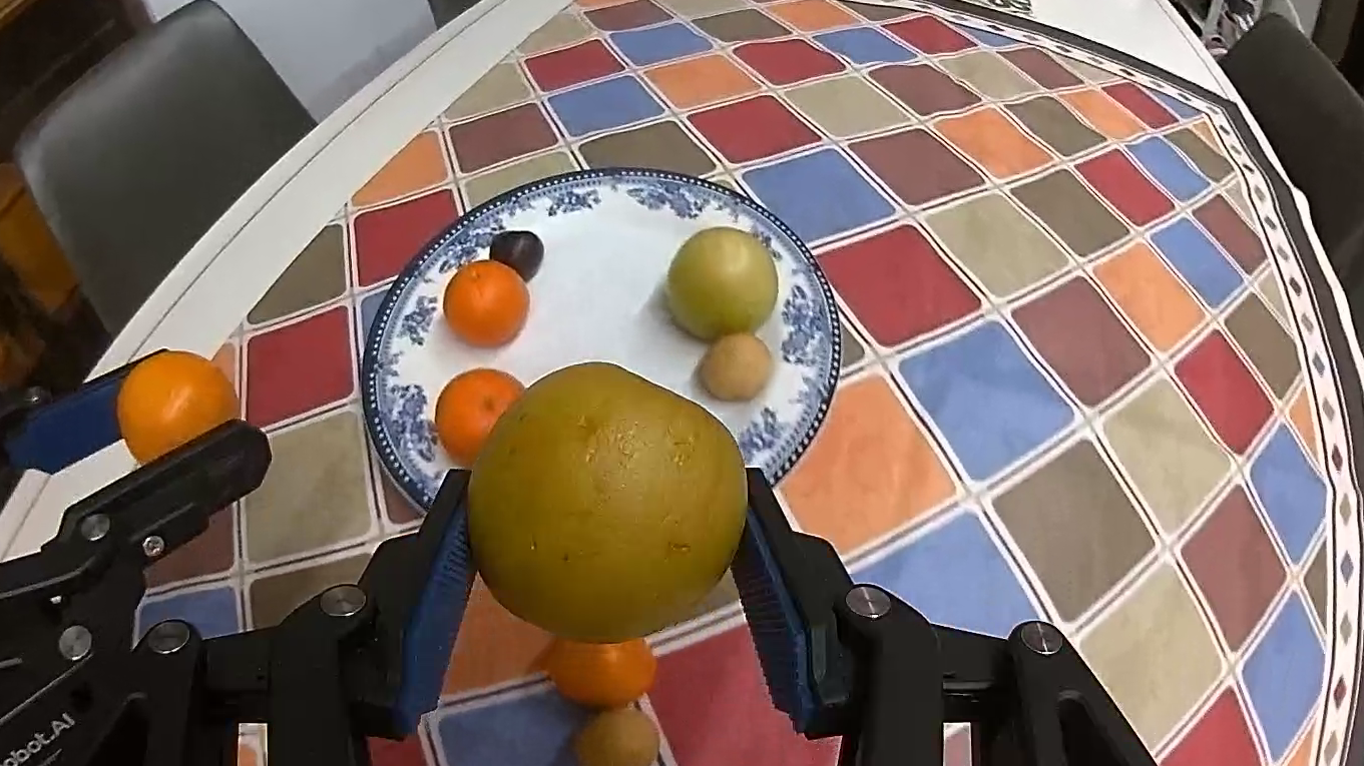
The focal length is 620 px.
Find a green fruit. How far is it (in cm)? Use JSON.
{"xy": [607, 489], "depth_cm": 9.0}
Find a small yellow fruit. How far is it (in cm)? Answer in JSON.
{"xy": [619, 742], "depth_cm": 16.1}
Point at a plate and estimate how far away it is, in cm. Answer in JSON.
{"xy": [613, 231], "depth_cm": 32.9}
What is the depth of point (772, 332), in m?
0.270
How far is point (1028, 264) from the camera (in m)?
0.282
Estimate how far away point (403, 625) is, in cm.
7.3
